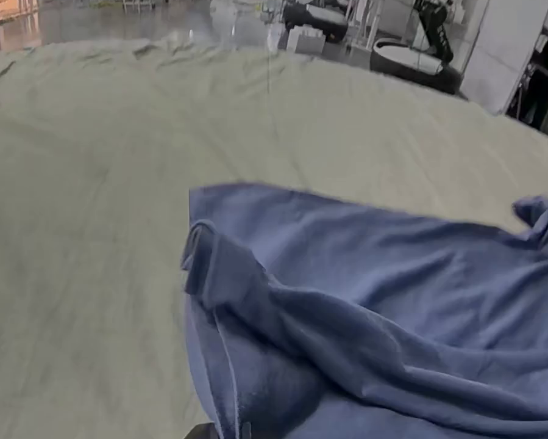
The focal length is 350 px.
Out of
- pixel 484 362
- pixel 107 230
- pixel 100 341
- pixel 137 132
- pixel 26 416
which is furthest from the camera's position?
pixel 137 132

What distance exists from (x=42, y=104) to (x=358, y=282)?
1.737 feet

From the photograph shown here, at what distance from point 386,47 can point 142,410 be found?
296.3 centimetres

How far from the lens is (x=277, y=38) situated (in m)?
3.420

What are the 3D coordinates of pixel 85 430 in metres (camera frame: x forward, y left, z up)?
(0.156, 0.109, -0.121)

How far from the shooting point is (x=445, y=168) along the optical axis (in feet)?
1.717

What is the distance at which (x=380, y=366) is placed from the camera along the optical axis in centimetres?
19.6

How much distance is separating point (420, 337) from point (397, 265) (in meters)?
0.092

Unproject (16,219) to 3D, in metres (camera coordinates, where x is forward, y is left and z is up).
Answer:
(0.269, 0.241, 0.009)

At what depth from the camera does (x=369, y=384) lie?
0.634ft

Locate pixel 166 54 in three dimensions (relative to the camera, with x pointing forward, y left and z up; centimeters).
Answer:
(71.1, 22.8, 37.9)

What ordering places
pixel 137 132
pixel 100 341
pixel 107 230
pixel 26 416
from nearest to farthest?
1. pixel 26 416
2. pixel 100 341
3. pixel 107 230
4. pixel 137 132

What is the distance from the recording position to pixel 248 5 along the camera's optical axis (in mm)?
4970

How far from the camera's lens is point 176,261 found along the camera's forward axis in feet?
0.881

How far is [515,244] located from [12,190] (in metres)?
0.601

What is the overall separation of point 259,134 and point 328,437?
377 mm

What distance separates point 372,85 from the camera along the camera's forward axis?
2.589 ft

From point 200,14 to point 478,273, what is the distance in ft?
16.033

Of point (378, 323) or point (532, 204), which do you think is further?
point (532, 204)

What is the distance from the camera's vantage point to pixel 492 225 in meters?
0.402

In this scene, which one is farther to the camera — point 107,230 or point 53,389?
point 107,230

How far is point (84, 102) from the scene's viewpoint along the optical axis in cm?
47.4

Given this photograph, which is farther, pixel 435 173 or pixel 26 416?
pixel 435 173
